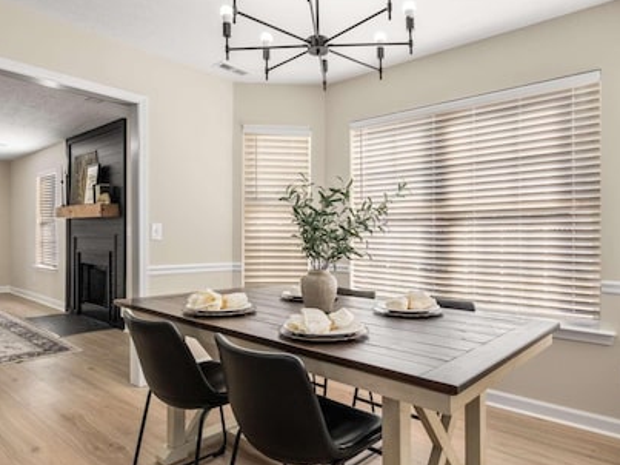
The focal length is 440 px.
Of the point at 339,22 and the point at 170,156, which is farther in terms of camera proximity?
the point at 170,156

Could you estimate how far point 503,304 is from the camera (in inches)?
116

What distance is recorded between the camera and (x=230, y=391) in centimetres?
154

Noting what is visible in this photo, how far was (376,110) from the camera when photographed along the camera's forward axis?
3.75 m

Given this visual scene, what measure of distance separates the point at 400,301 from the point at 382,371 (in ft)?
2.69

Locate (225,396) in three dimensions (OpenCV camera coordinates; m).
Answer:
(-0.35, 0.69, 1.86)

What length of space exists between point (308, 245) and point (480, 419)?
108 cm

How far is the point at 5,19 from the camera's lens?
2.88 m

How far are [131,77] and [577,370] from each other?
370cm

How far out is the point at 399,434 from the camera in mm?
1340

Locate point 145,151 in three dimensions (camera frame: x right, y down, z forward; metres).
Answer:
(-1.25, -0.62, 3.52)

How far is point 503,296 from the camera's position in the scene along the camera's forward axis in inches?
117

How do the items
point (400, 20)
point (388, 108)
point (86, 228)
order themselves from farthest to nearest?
1. point (86, 228)
2. point (388, 108)
3. point (400, 20)

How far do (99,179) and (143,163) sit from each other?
2.78 meters

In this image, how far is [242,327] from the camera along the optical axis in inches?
70.4

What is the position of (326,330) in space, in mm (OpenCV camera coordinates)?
(64, 347, 1557)

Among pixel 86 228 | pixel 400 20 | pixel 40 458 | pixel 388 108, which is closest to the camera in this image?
pixel 40 458

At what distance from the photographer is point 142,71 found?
11.6 ft

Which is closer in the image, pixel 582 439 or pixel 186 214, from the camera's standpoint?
pixel 582 439

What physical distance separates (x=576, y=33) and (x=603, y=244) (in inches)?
51.6

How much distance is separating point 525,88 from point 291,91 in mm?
2067

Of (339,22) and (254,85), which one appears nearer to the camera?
(339,22)

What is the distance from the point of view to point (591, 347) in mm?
2554
